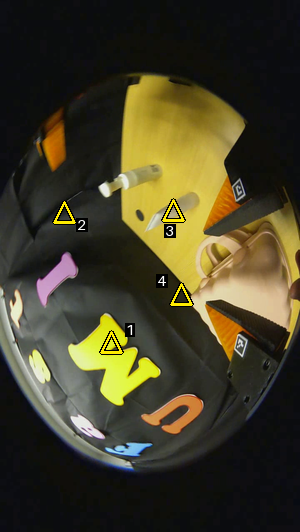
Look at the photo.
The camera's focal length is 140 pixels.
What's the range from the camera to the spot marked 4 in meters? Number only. 0.477
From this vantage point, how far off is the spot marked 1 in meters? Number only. 0.375
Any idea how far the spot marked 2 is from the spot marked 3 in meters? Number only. 0.571
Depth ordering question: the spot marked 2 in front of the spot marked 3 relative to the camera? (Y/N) N.
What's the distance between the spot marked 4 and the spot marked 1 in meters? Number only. 0.341
